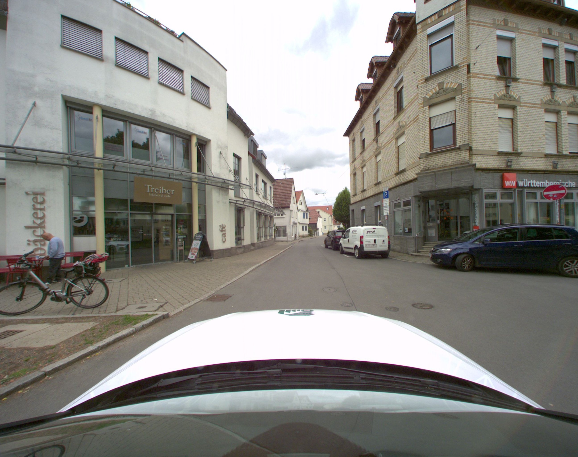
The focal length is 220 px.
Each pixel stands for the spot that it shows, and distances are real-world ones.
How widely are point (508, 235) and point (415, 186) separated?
4.06 m

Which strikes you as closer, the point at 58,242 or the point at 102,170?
the point at 58,242

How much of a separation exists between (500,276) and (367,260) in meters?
4.79

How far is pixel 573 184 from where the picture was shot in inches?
418

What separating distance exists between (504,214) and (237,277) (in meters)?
14.3

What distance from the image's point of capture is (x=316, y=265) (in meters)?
9.09

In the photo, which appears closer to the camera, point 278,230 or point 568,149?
point 568,149

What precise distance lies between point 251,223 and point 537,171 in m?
16.4

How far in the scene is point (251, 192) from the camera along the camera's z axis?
17.0 metres

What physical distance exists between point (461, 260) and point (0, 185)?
1532cm

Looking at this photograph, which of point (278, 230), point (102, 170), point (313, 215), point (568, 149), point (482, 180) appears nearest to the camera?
point (102, 170)

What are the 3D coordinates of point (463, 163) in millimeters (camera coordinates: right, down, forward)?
(7130, -2622, 9070)

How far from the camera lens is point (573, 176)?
10584mm

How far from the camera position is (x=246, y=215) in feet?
50.1

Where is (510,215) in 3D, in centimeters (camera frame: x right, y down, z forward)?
(1013, -54, 1005)

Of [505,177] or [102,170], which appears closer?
[102,170]

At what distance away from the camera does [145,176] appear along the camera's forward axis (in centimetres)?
914

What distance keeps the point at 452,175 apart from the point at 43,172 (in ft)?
49.9

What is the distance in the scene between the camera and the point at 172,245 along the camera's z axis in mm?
11821

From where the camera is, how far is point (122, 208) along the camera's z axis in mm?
8871

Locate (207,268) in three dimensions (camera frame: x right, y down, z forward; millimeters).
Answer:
(-3452, 1653, 8778)

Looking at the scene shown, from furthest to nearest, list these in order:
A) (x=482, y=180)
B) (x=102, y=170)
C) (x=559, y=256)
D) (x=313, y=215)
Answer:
(x=313, y=215)
(x=482, y=180)
(x=102, y=170)
(x=559, y=256)

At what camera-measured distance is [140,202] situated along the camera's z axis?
8.81m
